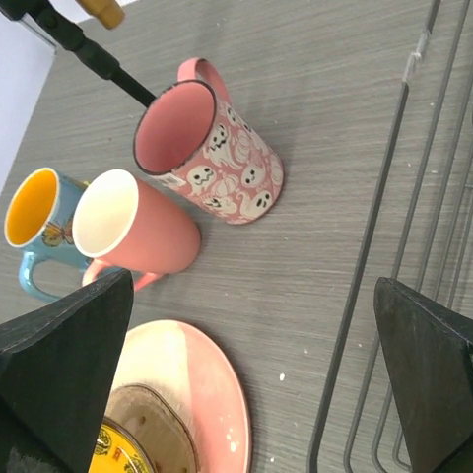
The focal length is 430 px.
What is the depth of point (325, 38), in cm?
44.5
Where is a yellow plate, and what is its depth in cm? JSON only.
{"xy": [118, 452], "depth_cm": 33.6}
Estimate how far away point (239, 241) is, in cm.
41.6
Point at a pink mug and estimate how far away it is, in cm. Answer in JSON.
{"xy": [202, 153], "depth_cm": 31.7}
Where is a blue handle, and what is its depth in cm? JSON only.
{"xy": [31, 258], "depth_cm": 40.9}
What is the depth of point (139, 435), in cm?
38.9
